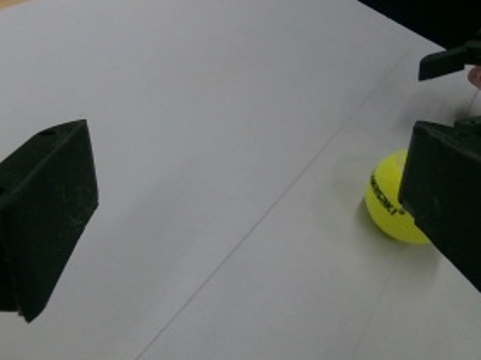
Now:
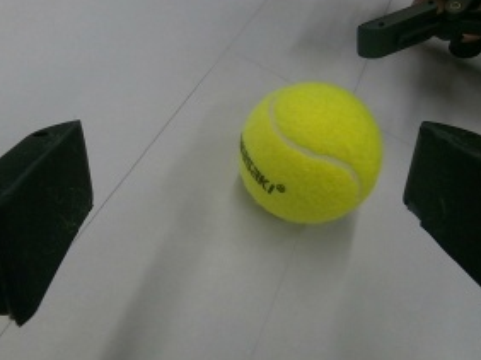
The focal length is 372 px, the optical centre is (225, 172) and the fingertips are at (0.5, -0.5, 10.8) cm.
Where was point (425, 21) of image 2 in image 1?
out of view
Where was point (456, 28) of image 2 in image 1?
out of view
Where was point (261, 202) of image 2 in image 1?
[382, 222]
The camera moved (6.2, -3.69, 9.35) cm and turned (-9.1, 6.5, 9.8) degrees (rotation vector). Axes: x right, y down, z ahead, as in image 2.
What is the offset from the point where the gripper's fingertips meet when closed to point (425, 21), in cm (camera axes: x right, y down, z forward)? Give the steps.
In image 1: out of view, so can't triangulate
Estimated depth ≈ 20.1 cm
Right of the camera ≈ 11.0 cm
Down from the camera ≈ -8.3 cm
Offset = (right, down, depth) - fingertips = (11.0, -8.3, 20.1) - (0.5, -0.5, 10.8) = (10.5, -7.8, 9.3) cm
If I closed now, would that point be between the fingertips? no
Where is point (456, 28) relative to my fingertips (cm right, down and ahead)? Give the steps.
In image 1: out of view, so can't triangulate
Estimated depth ≈ 19.9 cm
Right of the camera ≈ 12.5 cm
Down from the camera ≈ -7.8 cm
Offset = (right, down, depth) - fingertips = (12.5, -7.8, 19.9) - (0.5, -0.5, 10.8) = (12.0, -7.3, 9.1) cm
If I closed now, would that point be between the fingertips? no
